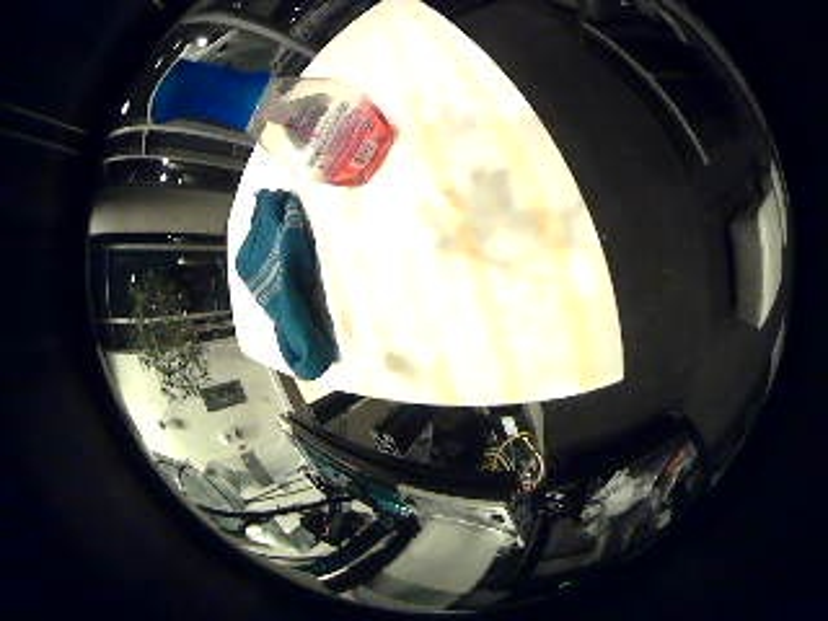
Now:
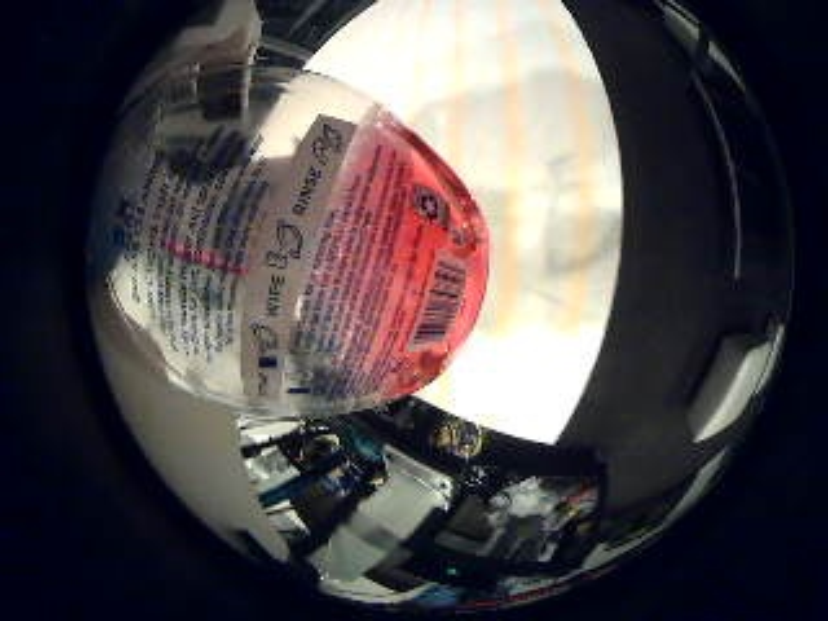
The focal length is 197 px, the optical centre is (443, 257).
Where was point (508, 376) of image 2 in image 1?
[503, 304]
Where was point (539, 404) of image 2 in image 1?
[565, 327]
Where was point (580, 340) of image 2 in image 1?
[555, 208]
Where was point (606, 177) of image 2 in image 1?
[492, 80]
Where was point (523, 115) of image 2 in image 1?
[417, 81]
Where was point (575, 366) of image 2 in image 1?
[572, 242]
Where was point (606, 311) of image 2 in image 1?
[560, 165]
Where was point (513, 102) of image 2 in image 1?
[408, 79]
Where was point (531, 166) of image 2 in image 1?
[432, 104]
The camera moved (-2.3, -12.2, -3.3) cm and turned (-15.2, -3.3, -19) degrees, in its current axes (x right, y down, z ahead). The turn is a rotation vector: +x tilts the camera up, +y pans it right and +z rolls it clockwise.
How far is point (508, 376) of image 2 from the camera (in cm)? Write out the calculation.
Match in image 1: (503, 304)
Lens distortion: too large to triangulate
Depth by eye: about 19.6 cm
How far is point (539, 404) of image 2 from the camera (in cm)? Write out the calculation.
Match in image 1: (565, 327)
Lens distortion: too large to triangulate
Depth by eye: about 17.9 cm
